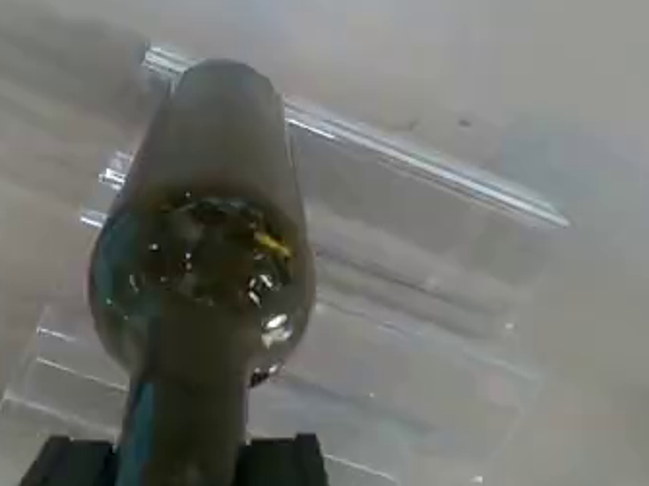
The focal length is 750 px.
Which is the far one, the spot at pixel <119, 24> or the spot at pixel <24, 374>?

the spot at pixel <24, 374>

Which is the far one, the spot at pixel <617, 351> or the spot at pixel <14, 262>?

the spot at pixel <617, 351>

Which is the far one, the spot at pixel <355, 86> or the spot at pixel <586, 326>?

the spot at pixel <586, 326>

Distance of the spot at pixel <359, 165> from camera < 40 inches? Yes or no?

yes

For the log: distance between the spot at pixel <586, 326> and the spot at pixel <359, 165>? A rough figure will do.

8 inches

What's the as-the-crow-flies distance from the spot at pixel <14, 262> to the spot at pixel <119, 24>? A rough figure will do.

7 inches

